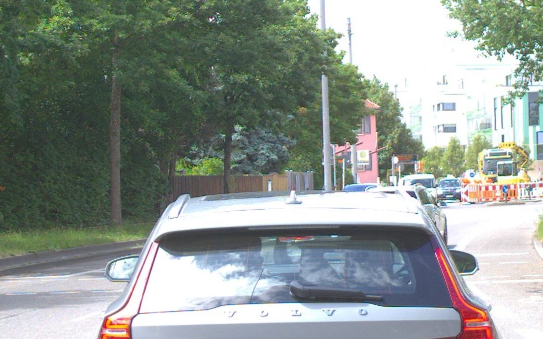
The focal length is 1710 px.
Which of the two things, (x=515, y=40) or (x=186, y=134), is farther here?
(x=186, y=134)

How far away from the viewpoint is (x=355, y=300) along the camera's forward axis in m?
8.23

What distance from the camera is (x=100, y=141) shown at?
56.9 metres

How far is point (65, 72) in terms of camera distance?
50.5m

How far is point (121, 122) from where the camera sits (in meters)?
56.5

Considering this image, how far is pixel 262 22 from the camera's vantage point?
49527 millimetres

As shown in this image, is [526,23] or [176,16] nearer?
[526,23]

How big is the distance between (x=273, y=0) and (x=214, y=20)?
5.84ft

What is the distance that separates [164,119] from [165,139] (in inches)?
307

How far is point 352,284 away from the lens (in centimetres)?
828

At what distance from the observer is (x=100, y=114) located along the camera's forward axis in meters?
57.1

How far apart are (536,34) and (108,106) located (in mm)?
19733

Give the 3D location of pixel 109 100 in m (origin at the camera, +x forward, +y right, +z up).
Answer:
(52.18, -4.93, 2.10)

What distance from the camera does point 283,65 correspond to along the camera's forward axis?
4863 cm

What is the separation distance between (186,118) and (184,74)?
6.67 meters

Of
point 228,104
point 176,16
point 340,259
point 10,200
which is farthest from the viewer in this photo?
point 228,104

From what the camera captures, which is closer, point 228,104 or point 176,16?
point 176,16

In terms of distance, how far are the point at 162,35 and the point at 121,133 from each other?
10.8 m

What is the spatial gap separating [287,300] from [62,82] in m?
40.7

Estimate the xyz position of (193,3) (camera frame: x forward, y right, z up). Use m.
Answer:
(47.48, -2.18, 4.57)

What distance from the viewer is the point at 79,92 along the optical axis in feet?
174

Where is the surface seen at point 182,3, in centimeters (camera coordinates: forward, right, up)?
(4721, -246, 455)

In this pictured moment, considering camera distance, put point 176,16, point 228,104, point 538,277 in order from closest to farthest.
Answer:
point 538,277 < point 176,16 < point 228,104
